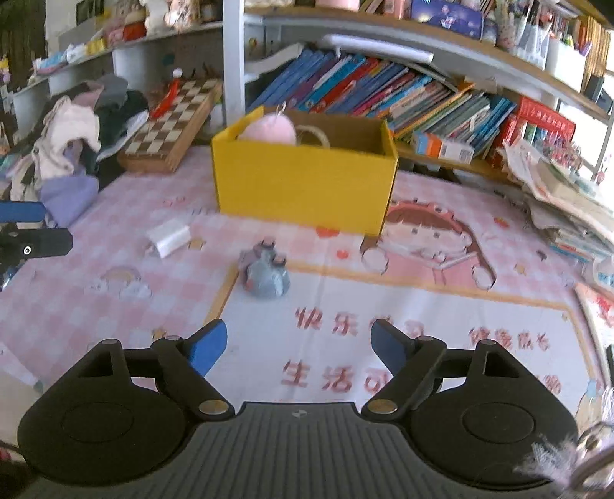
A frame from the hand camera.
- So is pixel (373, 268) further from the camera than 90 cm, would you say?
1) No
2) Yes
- 1
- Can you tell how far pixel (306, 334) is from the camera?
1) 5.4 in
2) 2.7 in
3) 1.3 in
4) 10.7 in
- 4
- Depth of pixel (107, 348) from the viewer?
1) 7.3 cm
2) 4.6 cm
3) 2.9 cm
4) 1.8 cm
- 1
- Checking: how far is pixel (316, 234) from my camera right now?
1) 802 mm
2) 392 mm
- 2
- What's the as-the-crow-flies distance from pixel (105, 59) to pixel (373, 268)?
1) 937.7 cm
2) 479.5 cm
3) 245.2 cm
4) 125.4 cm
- 4
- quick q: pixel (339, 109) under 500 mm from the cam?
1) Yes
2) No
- 2
